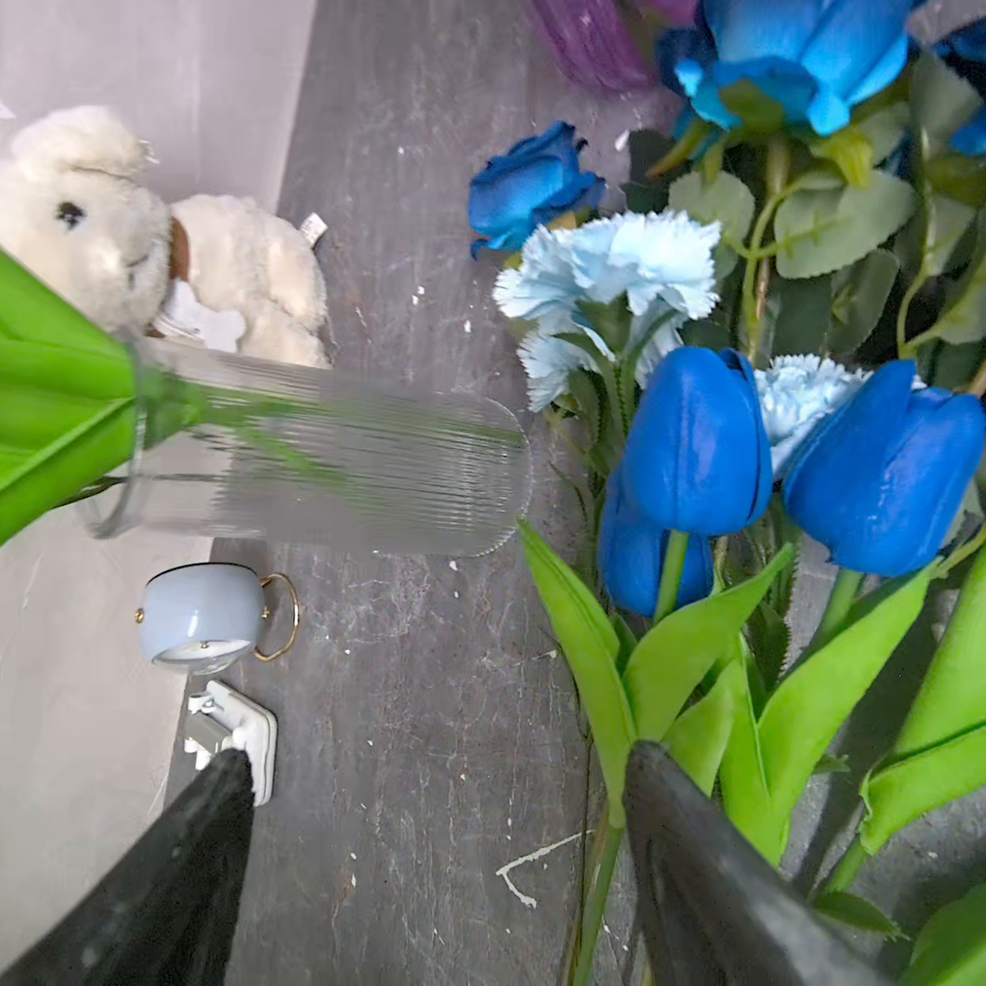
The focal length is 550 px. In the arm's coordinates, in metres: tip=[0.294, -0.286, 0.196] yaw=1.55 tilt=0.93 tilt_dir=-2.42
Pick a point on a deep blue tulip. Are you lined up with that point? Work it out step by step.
Deep blue tulip: pixel (883, 467)
Spot straight below the gripper: (654, 689)
Error right in the image ≈ 0.061 m
Error up in the image ≈ 0.054 m
Image right, in the arm's axes = (cos(yaw), sin(yaw)) = (cos(1.55), sin(1.55)) = (0.021, 1.000)
Image up, in the arm's axes = (-sin(yaw), cos(yaw)) = (-1.000, 0.021)
Move = error right × image right + error up × image up = 0.061 × (0.021, 1.000) + 0.054 × (-1.000, 0.021) = (-0.053, 0.062) m
Goal = tip + move = (0.294, -0.286) + (-0.053, 0.062) = (0.241, -0.224) m
Distance to move = √((-0.053)² + 0.062²) = 0.082 m
Lined up (within 0.02 m)? 0.082 ≥ 0.02, so no
